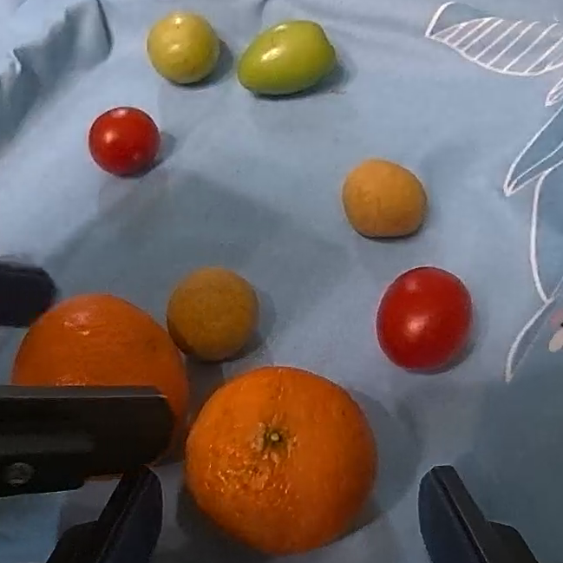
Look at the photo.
Give your best guess for how wide the red tomato near (424,308) is.
A: 14 mm B: 49 mm C: 26 mm D: 7 mm
Answer: C
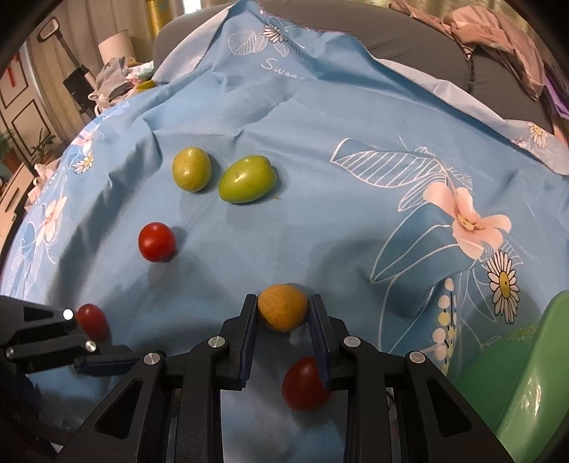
Give your best guess for how wide the green fruit near (249,179) is.
A: 44 mm B: 11 mm C: 22 mm
Answer: A
